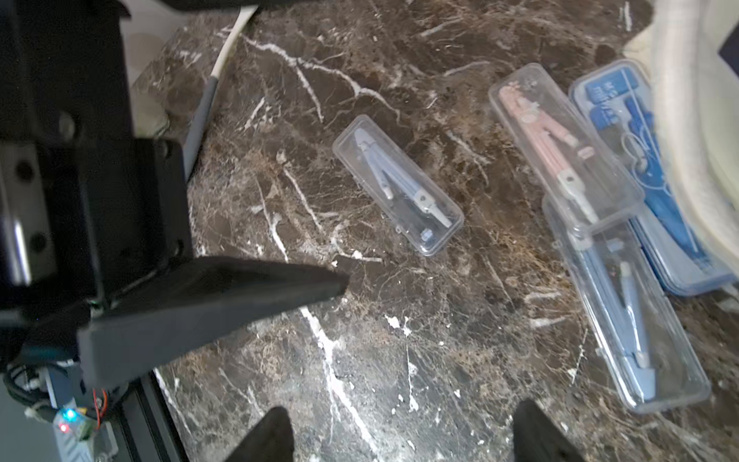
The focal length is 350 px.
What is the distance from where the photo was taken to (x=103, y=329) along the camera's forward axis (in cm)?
11.0

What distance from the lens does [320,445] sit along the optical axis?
28.0cm

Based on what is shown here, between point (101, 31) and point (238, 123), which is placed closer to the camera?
point (101, 31)

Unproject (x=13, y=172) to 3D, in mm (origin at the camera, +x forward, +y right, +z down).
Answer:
(106, -98, -15)

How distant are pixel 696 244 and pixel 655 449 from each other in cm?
11.7

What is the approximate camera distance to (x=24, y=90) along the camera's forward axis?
0.096 meters

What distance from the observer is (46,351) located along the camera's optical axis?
372mm

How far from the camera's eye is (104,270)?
4.91 inches

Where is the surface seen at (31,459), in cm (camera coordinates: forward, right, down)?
(40.7, -35.5, 22.5)

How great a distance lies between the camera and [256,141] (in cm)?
39.0

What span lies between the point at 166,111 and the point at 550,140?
0.462m

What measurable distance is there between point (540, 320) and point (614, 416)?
6.6 cm

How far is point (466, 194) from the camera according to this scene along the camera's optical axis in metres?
0.276

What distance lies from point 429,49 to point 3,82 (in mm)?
303

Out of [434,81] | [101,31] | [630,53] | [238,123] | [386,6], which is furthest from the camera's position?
[238,123]

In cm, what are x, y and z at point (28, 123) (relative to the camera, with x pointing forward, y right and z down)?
(9.8, -8.8, -2.6)

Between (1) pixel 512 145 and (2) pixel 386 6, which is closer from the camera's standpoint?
(1) pixel 512 145

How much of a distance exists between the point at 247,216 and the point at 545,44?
318mm

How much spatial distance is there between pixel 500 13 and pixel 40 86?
1.071ft

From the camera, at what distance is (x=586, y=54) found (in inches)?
10.31

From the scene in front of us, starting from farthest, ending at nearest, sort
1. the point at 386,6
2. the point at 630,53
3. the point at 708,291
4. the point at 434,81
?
the point at 386,6 → the point at 434,81 → the point at 630,53 → the point at 708,291

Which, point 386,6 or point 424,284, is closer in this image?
point 424,284

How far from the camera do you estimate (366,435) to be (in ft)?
0.872
